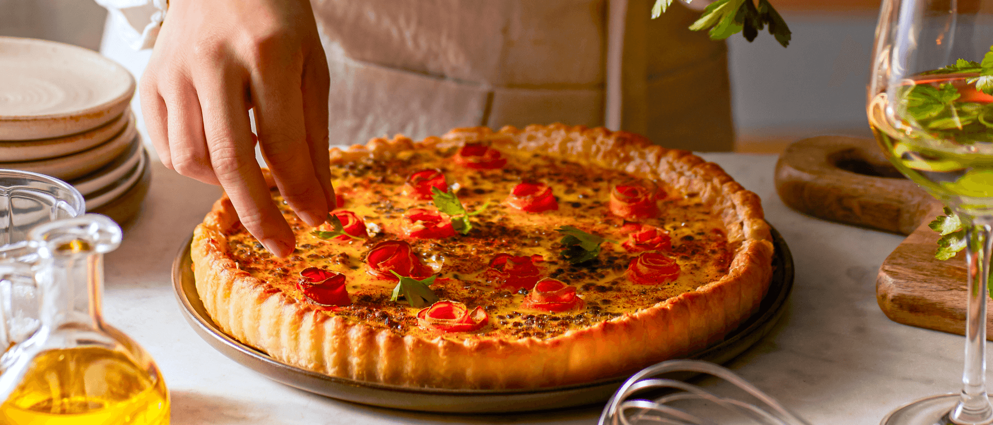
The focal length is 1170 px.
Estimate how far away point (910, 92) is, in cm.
42.1
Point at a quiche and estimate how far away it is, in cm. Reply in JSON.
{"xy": [498, 263], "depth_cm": 60.4}
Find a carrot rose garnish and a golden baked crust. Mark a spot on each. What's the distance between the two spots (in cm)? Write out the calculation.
Carrot rose garnish: at (452, 317), depth ≈ 53.9 cm
Golden baked crust: at (501, 354), depth ≈ 49.9 cm
Difference in the image plane ≈ 2.6 cm
Depth difference = 53.9 − 49.9 = 4.0 cm
Total distance = √(difference in the image plane² + depth difference²) = √(2.6² + 4.0²) = 4.8 cm
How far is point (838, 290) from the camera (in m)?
0.63
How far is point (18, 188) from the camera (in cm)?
53.3
